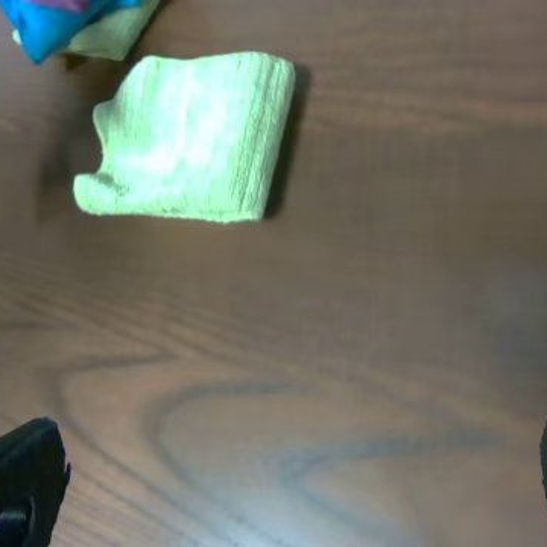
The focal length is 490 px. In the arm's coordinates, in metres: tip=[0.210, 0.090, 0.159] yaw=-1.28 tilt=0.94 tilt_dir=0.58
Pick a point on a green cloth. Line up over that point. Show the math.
Green cloth: pixel (190, 123)
Spot straight below the gripper: (420, 489)
Offset right in the picture ≈ -0.131 m
Offset up in the picture ≈ 0.241 m
Picture right, in the arm's axes = (cos(yaw), sin(yaw)) = (cos(-1.28), sin(-1.28)) = (0.287, -0.958)
Picture up, in the arm's axes = (-sin(yaw), cos(yaw)) = (0.958, 0.287)
Move = offset right × picture right + offset up × picture up = -0.131 × (0.287, -0.958) + 0.241 × (0.958, 0.287) = (0.193, 0.195) m
New position = tip + move = (0.210, 0.090) + (0.193, 0.195) = (0.403, 0.285) m
Distance to move = √(0.193² + 0.195²) = 0.274 m
Lined up before moving (within 0.02 m)? 0.274 ≥ 0.02, so no
